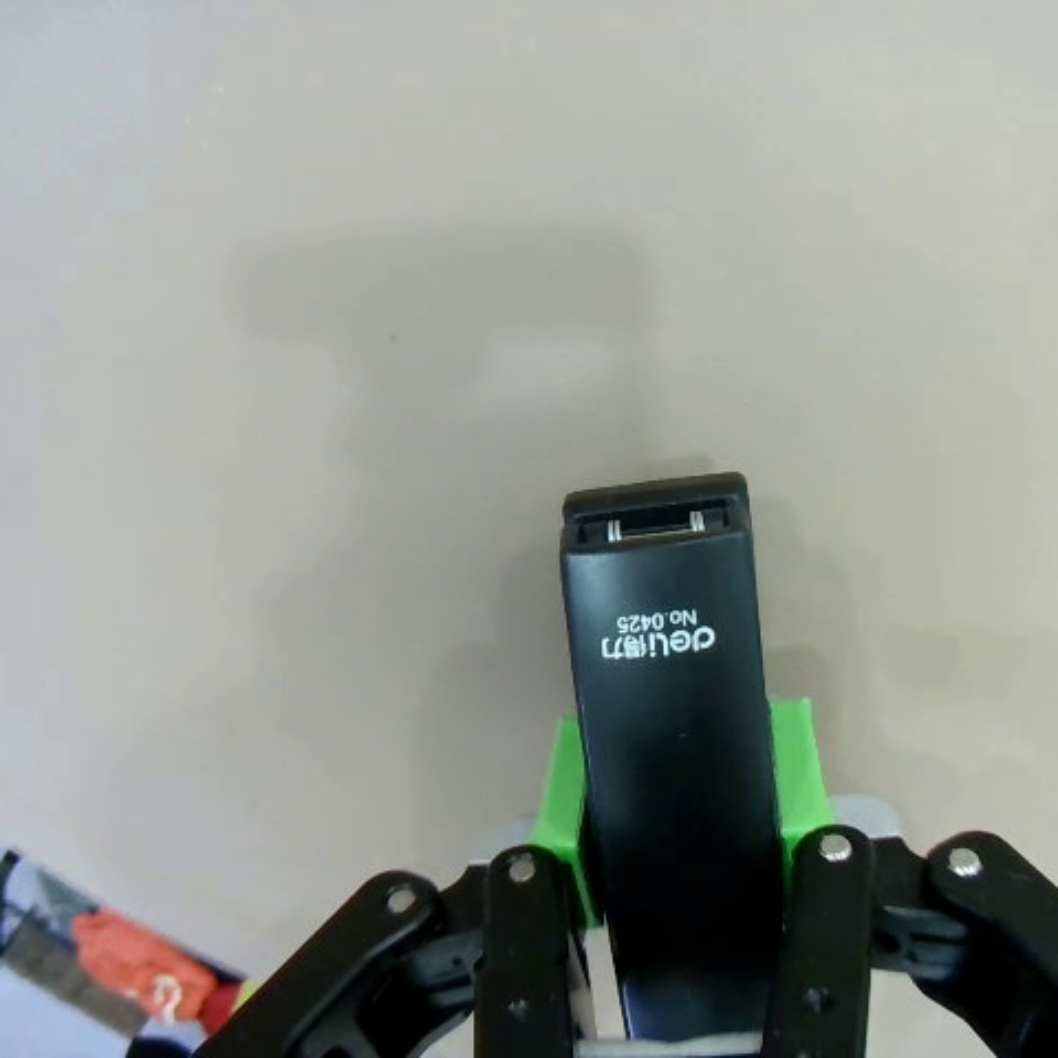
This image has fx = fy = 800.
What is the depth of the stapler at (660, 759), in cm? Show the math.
Physical span ~ 2.7 cm
Endpoints: (584, 767), (770, 749)
Span in the image = sqrt((770 - 584)**2 + (767 - 749)**2) = 187 px
Depth = focal length * physical span / span in the image = 800 * 2.7 / 187 = 11.6 cm
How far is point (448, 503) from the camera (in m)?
0.155
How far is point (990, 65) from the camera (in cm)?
13.5
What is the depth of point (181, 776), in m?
0.169
